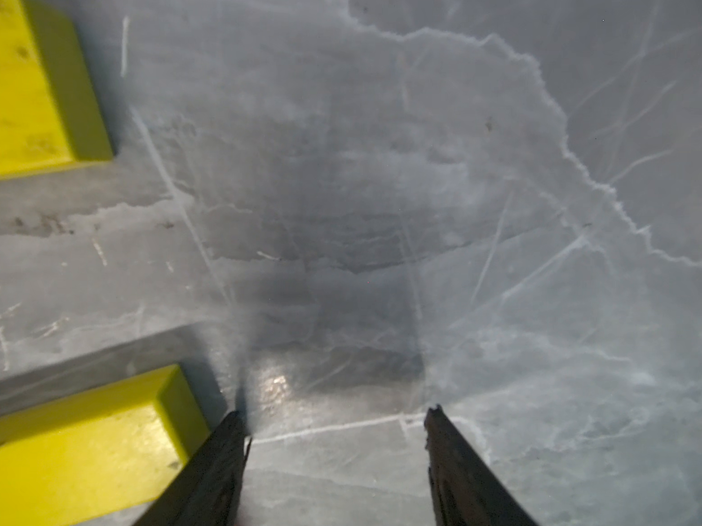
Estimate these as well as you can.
[request] Report the depth value at the surface at (x=387, y=366). (in mm) Tell me briefly.
[reply] 100 millimetres from the camera.
[request] Report the depth value at the surface at (x=147, y=141). (in mm) Tell me briefly.
[reply] 72 millimetres from the camera.
[request] Report the depth value at the surface at (x=679, y=369). (in mm) Tell me briefly.
[reply] 116 millimetres from the camera.
